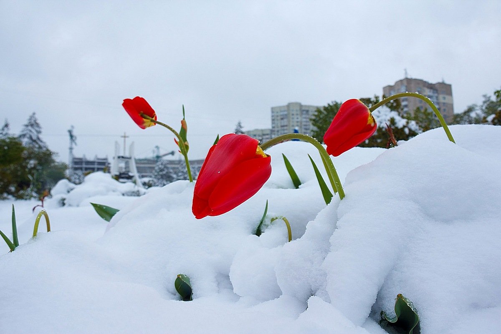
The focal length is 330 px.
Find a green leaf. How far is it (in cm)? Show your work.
Location: (321, 183)
Edges: (308, 154), (330, 202)
Size in the image = sqrt((330 - 308)**2 + (202 - 154)**2) = 53 px
True size ~ 5.2 cm
Distance from the camera = focal length * true size / size in the image = 330 * 5.2 / 53 = 32.4 cm
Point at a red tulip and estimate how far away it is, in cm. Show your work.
Location: (229, 175)
Edges: (195, 217), (257, 141)
Size in the image = sqrt((257 - 195)**2 + (217 - 141)**2) = 98 px
True size ~ 6.9 cm
Distance from the camera = focal length * true size / size in the image = 330 * 6.9 / 98 = 23.2 cm
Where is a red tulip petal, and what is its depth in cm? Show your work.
Location: (223, 161)
Edges: (194, 193), (248, 135)
Size in the image = sqrt((248 - 194)**2 + (193 - 135)**2) = 79 px
True size ~ 5.6 cm
Distance from the camera = focal length * true size / size in the image = 330 * 5.6 / 79 = 23.4 cm
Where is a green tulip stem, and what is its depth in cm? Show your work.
Location: (421, 97)
Edges: (383, 98), (455, 142)
Size in the image = sqrt((455 - 383)**2 + (142 - 98)**2) = 84 px
True size ~ 7.9 cm
Distance from the camera = focal length * true size / size in the image = 330 * 7.9 / 84 = 31.0 cm
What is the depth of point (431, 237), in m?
0.235
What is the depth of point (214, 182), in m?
0.230
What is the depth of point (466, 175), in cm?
25.3
